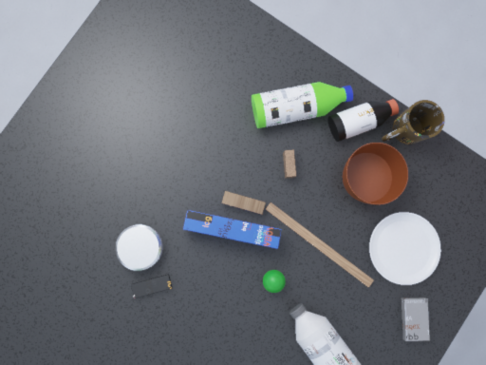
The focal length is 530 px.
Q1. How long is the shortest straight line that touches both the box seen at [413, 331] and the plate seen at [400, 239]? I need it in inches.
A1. roughly 1 inch

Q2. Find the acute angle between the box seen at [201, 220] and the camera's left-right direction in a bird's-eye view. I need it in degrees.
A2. roughly 12°

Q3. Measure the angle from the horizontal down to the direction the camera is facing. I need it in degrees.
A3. roughly 84°

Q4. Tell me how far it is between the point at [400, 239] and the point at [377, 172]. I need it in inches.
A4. roughly 5 inches

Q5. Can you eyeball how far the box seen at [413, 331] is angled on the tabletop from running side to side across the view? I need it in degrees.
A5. roughly 89°

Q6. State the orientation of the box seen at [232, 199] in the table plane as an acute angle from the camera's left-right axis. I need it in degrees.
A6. roughly 16°

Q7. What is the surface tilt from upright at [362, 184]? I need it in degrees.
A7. roughly 90°

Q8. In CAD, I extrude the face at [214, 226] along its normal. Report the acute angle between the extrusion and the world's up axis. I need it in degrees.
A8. roughly 0°

